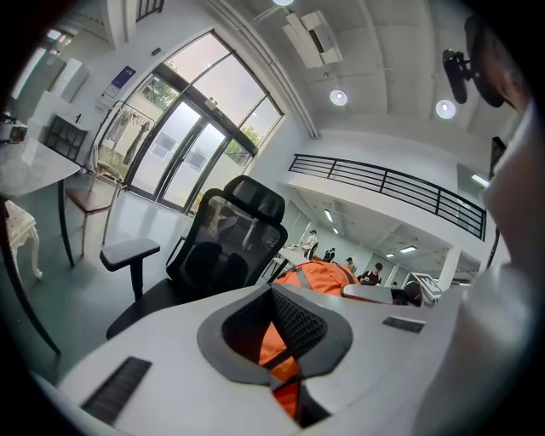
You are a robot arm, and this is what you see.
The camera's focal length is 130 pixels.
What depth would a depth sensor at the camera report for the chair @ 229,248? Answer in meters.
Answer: Close to 0.66 m.
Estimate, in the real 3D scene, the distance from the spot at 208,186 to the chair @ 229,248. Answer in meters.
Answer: About 3.23 m.
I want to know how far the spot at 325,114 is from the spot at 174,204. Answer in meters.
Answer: Looks like 6.26 m.
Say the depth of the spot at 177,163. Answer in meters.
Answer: I'd say 2.53 m.
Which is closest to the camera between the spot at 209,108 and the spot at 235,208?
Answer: Looks like the spot at 235,208.
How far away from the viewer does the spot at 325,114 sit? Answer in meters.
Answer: Around 4.23 m.
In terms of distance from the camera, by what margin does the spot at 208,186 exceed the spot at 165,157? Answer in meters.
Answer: My estimate is 1.01 m.
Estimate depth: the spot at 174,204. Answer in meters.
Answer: The depth is 2.83 m.
